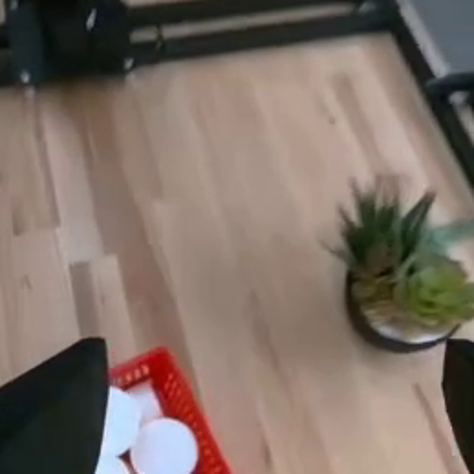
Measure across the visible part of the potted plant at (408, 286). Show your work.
Actual size ≈ 11.1 cm
Opposite edges: (408, 209), (408, 350)
Apparent size = 350 - 209 = 141 px
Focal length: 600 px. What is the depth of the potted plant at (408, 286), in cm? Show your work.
Depth = focal length × actual size / apparent size = 600 × 11.1 / 141 = 47.2 cm
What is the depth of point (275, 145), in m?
0.617
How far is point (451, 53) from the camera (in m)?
1.926
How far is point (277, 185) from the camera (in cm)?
59.4
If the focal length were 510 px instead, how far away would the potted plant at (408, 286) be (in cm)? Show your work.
Depth = focal length × actual size / apparent size = 510 × 11.1 / 141 = 40.1 cm
